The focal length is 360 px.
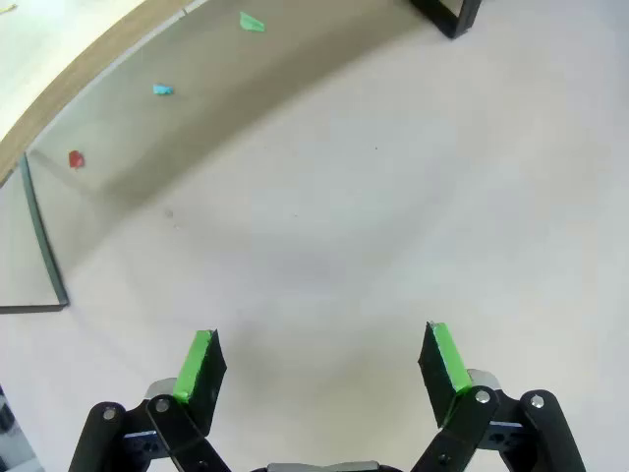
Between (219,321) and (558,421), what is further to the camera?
(219,321)

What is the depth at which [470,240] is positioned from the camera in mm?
228

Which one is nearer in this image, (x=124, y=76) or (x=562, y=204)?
(x=562, y=204)

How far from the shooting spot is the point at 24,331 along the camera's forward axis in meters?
0.271

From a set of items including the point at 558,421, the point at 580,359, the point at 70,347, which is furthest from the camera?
the point at 70,347

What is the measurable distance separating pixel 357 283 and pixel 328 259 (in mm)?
25

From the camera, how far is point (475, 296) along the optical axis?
0.736ft

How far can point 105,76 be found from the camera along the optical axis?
28.3cm

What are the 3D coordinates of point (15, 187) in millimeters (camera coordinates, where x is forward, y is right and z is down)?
(286, -325, -58)

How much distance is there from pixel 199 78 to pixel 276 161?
10.6 cm

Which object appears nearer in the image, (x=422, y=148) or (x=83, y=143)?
(x=422, y=148)

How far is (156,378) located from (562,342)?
311 millimetres

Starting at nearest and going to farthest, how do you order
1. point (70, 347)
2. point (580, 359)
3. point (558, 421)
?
point (558, 421) → point (580, 359) → point (70, 347)

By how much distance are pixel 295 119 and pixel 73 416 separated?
33.6 cm

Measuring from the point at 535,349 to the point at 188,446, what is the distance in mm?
237

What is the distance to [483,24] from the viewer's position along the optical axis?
0.239 metres

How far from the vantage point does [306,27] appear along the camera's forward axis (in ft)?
0.846

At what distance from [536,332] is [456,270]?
0.078 meters

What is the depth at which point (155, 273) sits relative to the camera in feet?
0.837

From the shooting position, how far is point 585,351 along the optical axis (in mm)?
208

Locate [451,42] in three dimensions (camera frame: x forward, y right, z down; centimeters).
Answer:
(24.1, 11.0, -15.9)

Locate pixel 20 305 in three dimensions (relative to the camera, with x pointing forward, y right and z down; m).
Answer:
(0.272, -0.302, 0.065)

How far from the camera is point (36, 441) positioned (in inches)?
10.31
